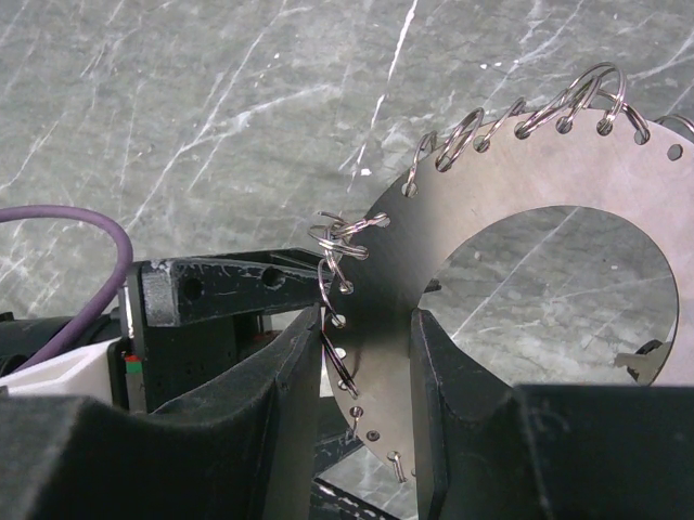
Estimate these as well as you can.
Question: how far apart the spot at pixel [423, 358] and the spot at pixel [127, 158]
Give it in cm. A rough figure will do. Don't use digits.
Answer: Forty-three centimetres

Question: how far is the spot at pixel [246, 418] from the spot at pixel [613, 112] in real life
Give it in cm. A rough figure will do. Don't use digits.
Answer: Twelve centimetres

Question: camera-to-spot at pixel [613, 112] minus camera-to-spot at pixel [246, 454]? Give it in cm. A rough figure will do. Don't use digits.
Answer: Six centimetres

Question: Where along the depth axis is the spot at pixel [499, 277], counting from the camera? Give it in cm. A rough figure will do. Don't use digits.
Answer: Thirty-five centimetres

